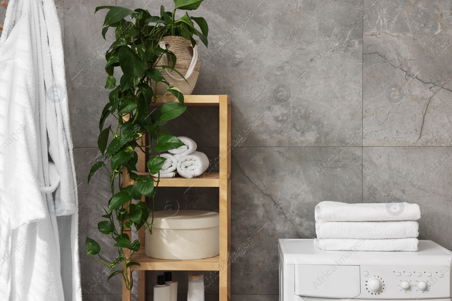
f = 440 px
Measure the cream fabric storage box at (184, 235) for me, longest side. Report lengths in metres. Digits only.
0.259
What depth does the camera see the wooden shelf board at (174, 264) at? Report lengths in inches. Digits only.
60.1
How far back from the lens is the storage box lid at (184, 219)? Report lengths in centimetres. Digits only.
154.6
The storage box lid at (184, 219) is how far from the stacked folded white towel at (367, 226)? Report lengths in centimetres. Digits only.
64.9
